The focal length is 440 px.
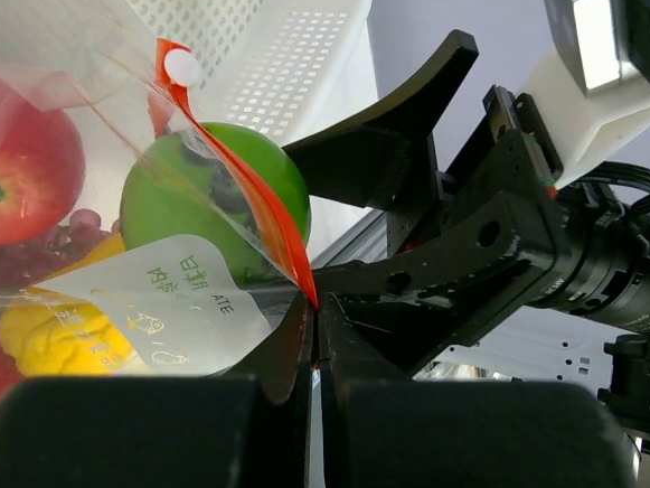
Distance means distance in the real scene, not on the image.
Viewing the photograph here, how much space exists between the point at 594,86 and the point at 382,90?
0.650 meters

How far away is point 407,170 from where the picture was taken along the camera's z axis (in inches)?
9.04

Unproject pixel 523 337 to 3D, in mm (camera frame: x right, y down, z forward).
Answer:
(217, 102, 476)

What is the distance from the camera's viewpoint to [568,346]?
1.503ft

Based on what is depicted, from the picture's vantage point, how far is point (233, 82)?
0.425 meters

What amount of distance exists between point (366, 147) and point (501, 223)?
111mm

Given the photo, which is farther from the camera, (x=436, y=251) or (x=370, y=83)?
(x=370, y=83)

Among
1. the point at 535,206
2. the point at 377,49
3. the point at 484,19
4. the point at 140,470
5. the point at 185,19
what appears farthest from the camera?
the point at 377,49

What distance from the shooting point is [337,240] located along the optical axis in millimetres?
627

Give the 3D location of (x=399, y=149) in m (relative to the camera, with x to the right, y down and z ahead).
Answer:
(0.038, -0.048, 0.220)

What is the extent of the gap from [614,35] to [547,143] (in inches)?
1.55

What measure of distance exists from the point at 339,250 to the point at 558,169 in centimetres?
49.1

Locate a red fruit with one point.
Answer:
(16, 178)

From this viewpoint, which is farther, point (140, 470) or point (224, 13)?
point (224, 13)

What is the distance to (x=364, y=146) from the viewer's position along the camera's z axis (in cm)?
21.8

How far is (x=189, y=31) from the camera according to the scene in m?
0.382

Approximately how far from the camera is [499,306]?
0.131 meters

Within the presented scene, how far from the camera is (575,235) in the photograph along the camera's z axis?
17.2 cm
